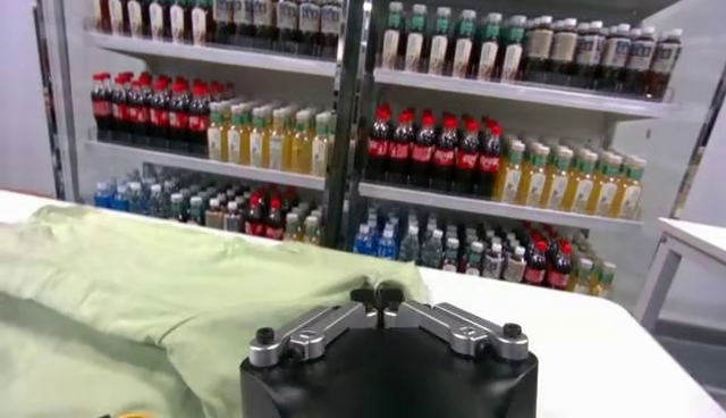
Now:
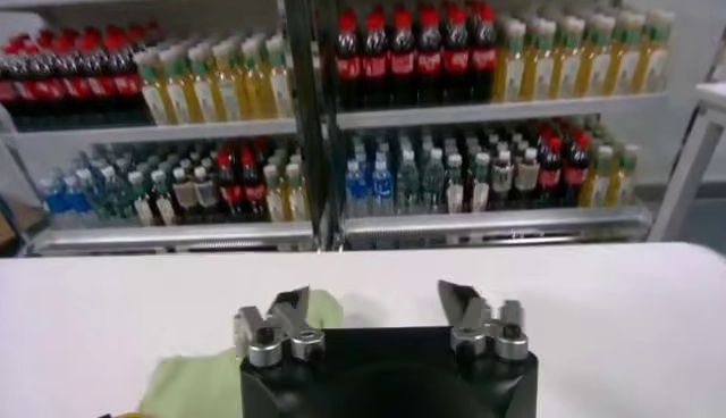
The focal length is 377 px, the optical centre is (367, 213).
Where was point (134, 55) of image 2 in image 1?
[210, 103]
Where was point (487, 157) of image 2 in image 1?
[481, 246]
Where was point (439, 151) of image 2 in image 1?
[440, 232]
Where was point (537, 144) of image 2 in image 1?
[526, 245]
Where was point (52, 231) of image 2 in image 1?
hidden
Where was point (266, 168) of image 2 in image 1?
[288, 215]
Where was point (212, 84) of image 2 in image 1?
[265, 137]
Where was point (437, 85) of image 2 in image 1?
[447, 177]
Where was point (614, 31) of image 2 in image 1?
[597, 163]
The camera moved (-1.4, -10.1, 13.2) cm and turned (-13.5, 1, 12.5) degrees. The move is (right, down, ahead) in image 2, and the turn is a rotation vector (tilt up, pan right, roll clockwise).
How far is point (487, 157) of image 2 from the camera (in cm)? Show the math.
In image 1: (481, 246)
Lens distortion: small
Corrected for the turn = (481, 246) rotated by (13.5, -1, -12.5) degrees = (470, 132)
Parallax in y = 132 − 157 = -25 px
Pixels from centre = 132 − 213 = -81 px
Depth = (focal length × move down − pixels from centre × move ahead) / parallax = (377 × (-10.1) − (-81) × 13.2) / (-25) = (-3807.7 − (-1069.2)) / (-25) = -2738.5 / (-25) = 109.5 cm
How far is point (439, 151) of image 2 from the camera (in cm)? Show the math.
In image 1: (440, 232)
Lens distortion: small
Corrected for the turn = (440, 232) rotated by (13.5, -1, -12.5) degrees = (427, 127)
Parallax in y = 127 − 151 = -24 px
Pixels from centre = 127 − 213 = -86 px
Depth = (focal length × move down − pixels from centre × move ahead) / parallax = (377 × (-10.1) − (-86) × 13.2) / (-24) = (-3807.7 − (-1135.2)) / (-24) = -2672.5 / (-24) = 111.4 cm
